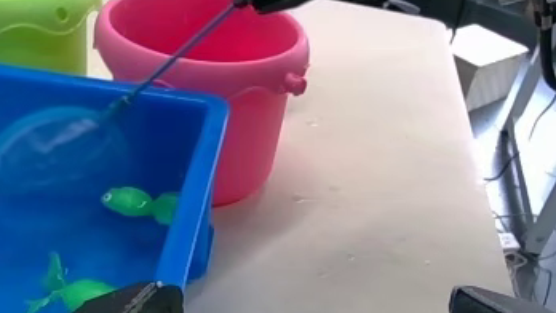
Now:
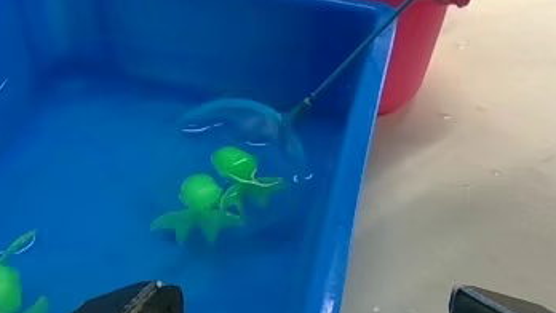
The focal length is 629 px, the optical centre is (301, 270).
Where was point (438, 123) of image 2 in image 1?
[291, 208]
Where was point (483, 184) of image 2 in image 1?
[340, 269]
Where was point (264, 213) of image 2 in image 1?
out of view
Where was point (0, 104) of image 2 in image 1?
out of view
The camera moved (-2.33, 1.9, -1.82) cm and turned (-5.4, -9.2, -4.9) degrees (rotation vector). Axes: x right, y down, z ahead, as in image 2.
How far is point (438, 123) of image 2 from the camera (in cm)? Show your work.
Match in image 1: (291, 208)
Lens distortion: small
Without the rotation = (291, 208) rotated by (5.4, 9.2, 4.9) degrees = (401, 150)
Shift in x = 401 − 438 = -37 px
Pixels from centre = 401 − 301 = 100 px
Depth = (focal length × move right − pixels from centre × move ahead) / shift = (629 × (-2.33) − 100 × (-1.82)) / (-37) = (-1465.57 − (-182)) / (-37) = -1283.57 / (-37) = 34.7 cm
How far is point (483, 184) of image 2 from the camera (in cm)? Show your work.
Match in image 1: (340, 269)
Lens distortion: small
Without the rotation = (340, 269) rotated by (5.4, 9.2, 4.9) degrees = (446, 217)
Shift in x = 446 − 483 = -37 px
Pixels from centre = 446 − 301 = 145 px
Depth = (focal length × move right − pixels from centre × move ahead) / shift = (629 × (-2.33) − 145 × (-1.82)) / (-37) = (-1465.57 − (-263.9)) / (-37) = -1201.67 / (-37) = 32.5 cm
